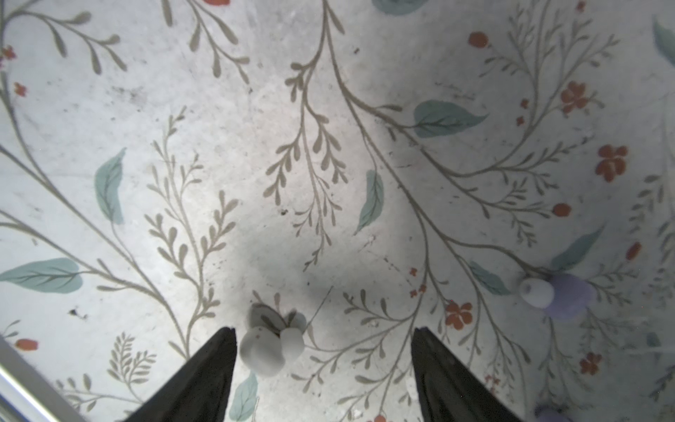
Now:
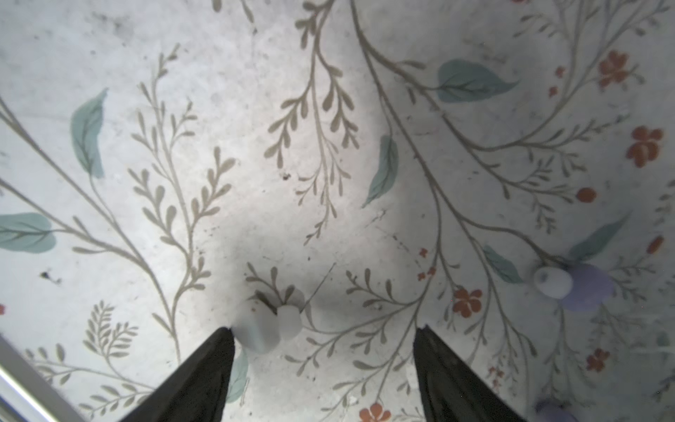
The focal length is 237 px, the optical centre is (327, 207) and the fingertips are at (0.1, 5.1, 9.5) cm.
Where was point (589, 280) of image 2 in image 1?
[569, 289]
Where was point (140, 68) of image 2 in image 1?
[152, 129]
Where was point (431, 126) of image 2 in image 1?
[412, 159]
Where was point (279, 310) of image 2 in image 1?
[283, 333]
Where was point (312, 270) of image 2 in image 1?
[312, 294]
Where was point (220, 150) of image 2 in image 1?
[225, 193]
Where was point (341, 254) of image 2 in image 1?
[338, 278]
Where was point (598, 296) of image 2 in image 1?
[581, 303]
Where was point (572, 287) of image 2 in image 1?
[554, 296]
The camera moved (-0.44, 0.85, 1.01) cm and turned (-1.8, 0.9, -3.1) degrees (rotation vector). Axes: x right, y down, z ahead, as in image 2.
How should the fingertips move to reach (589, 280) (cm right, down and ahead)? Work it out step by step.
Match in image 1: (569, 289)
Lens distortion: small
Corrected for the turn = (569, 289) rotated by (1.8, -0.9, 3.1) degrees = (555, 292)
Parallax in x = 555 - 589 = -34 px
Pixels from centre = 555 - 327 = 228 px
Depth = (focal length × move right - pixels from centre × move ahead) / parallax = (237 × (-0.44) - 228 × 1.01) / (-34) = (-104.28 - 230.28) / (-34) = -334.56 / (-34) = 9.8 cm
Right of the camera ≈ 10.9 cm
Down from the camera ≈ 2.8 cm
From the fingertips = (right, down, depth) - fingertips = (10.9, 2.8, 9.8) - (0.1, 5.1, 9.5) = (10.8, -2.3, 0.3) cm
Between the fingers? no
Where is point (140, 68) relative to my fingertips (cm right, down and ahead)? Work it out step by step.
Match in image 1: (152, 129)
Lens distortion: small
Corrected for the turn = (152, 129) rotated by (1.8, -0.9, 3.1) degrees = (149, 110)
Parallax in y = 110 - 68 = 42 px
Pixels from centre = 110 - 207 = -97 px
Depth = (focal length × move down - pixels from centre × move ahead) / parallax = (237 × 0.85 - (-97) × 1.01) / 42 = (201.45 - (-97.97)) / 42 = 299.42 / 42 = 7.1 cm
Right of the camera ≈ -5.6 cm
Down from the camera ≈ -3.9 cm
From the fingertips = (right, down, depth) - fingertips = (-5.6, -3.9, 7.1) - (0.1, 5.1, 9.5) = (-5.7, -9.0, -2.4) cm
Between the fingers? no
